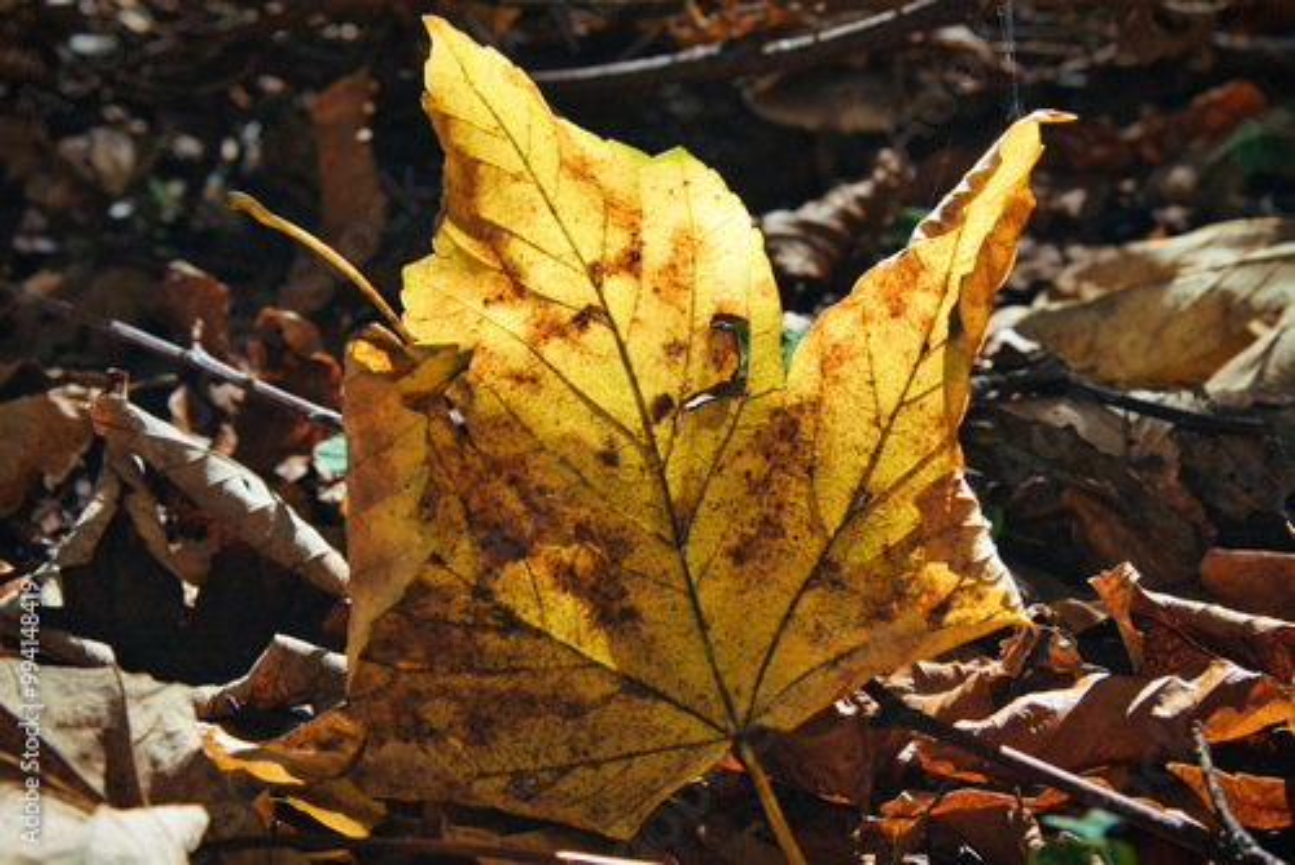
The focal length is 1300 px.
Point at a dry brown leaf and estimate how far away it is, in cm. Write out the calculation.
Position in the image: (224, 493)
Edges: (97, 400), (345, 581)
Size in the image = √((345 − 97)² + (581 − 400)²) = 307 px
Real size ≈ 4.8 cm
Distance = focal length × real size / size in the image = 1300 × 4.8 / 307 = 20.3 cm
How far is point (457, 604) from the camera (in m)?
0.159
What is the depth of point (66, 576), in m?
0.201
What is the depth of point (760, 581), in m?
0.163
